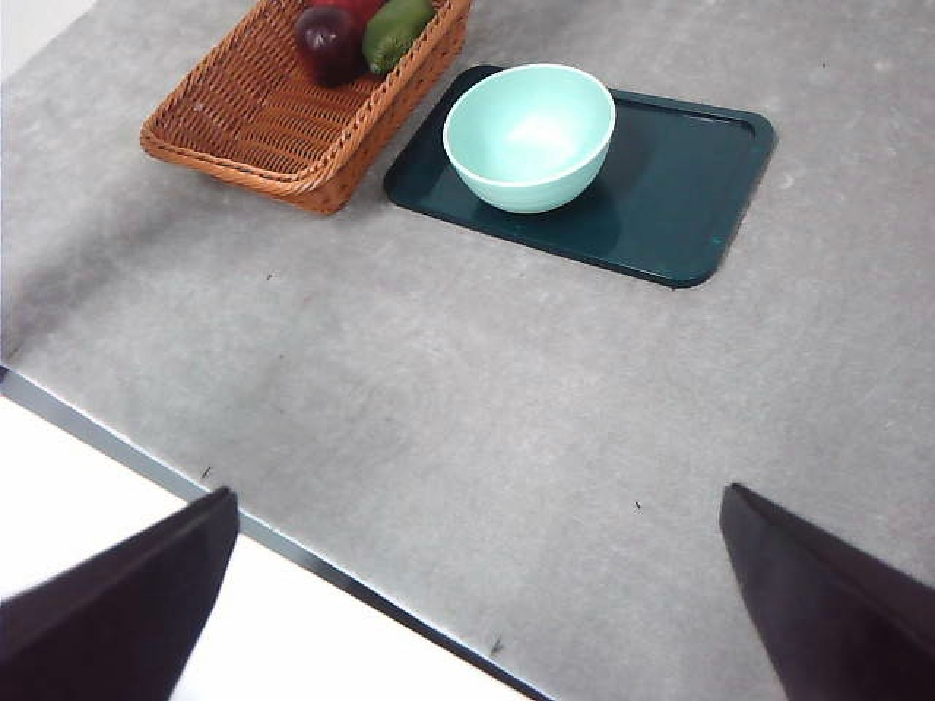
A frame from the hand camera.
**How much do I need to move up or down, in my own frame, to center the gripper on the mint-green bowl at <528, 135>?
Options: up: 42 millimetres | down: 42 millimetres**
up: 42 millimetres

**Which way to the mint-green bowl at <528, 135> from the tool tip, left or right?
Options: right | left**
right

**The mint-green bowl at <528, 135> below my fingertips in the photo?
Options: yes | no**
no

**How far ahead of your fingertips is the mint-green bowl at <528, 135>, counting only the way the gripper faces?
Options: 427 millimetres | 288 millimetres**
427 millimetres

